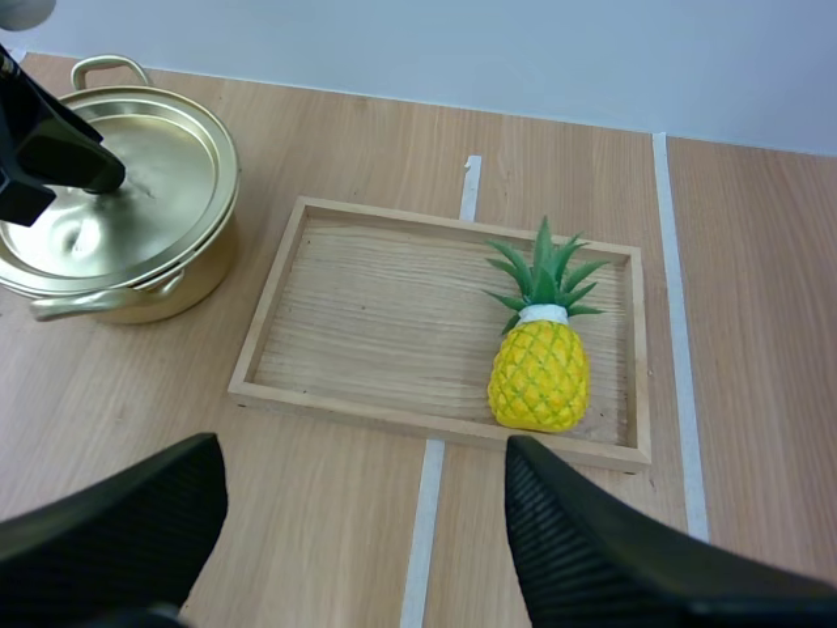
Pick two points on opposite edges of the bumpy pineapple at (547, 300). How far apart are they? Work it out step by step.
Physical size ~ 13.0 cm
Edge pixels: (547, 221), (547, 431)
Size in pixels = 431 - 221 = 210 px
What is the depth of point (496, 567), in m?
0.292
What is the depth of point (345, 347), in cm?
34.4
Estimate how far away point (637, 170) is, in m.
0.437
